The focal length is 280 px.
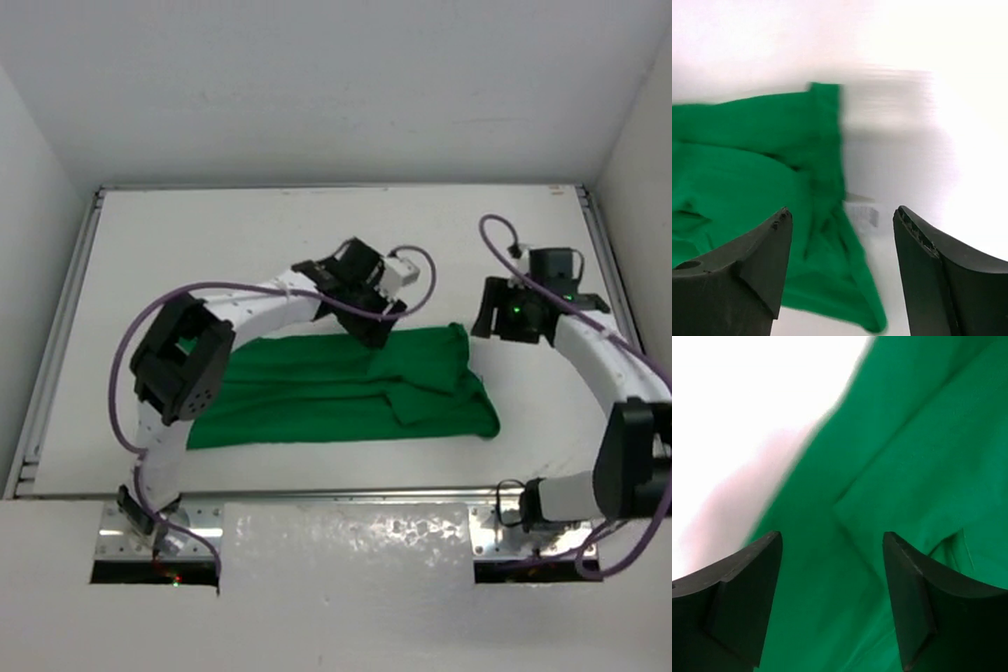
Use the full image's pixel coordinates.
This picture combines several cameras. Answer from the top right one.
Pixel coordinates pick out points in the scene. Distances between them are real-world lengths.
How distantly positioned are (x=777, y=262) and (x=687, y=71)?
0.23m

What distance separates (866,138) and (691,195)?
7.19 inches

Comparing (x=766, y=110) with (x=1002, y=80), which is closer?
(x=1002, y=80)

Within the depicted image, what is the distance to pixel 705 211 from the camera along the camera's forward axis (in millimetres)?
273

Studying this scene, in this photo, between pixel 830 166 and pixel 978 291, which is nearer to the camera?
pixel 978 291

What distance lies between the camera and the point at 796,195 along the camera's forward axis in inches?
9.63

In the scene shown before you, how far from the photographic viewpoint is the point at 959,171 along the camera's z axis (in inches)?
8.58

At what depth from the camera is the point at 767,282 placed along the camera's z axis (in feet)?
0.32

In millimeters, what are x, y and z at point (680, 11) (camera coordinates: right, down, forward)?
(-140, -138, 243)

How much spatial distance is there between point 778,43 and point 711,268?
0.674ft

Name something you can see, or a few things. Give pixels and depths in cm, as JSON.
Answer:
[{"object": "shirt", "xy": [736, 168], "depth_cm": 25.8}, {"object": "small white label", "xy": [863, 212], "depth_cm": 24.8}]

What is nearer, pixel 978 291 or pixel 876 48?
pixel 978 291

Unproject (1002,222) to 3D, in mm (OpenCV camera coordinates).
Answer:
(132, 45, 220)

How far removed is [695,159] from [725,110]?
59 mm

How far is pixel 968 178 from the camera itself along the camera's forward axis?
0.714 feet

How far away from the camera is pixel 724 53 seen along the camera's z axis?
24.3 cm

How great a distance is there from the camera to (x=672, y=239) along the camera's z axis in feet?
0.99

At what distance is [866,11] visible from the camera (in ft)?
0.67
